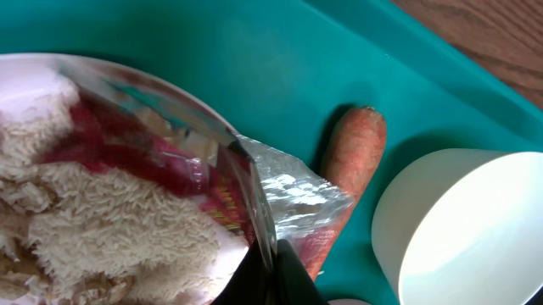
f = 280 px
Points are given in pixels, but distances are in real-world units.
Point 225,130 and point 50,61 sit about 73mm from each other.
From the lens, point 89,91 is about 116mm away.
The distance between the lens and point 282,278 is 65mm.
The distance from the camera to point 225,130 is 132mm.
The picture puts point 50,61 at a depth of 106mm.
